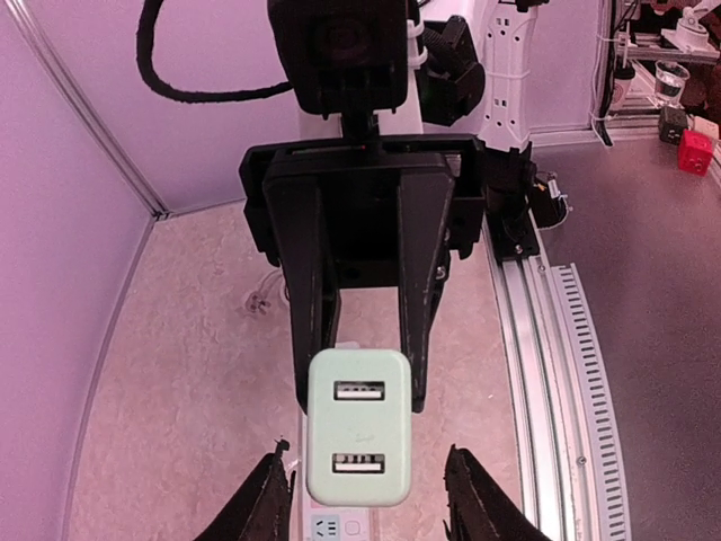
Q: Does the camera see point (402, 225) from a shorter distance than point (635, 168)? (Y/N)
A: Y
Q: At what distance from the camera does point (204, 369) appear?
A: 22.9in
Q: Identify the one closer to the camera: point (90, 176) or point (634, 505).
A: Point (634, 505)
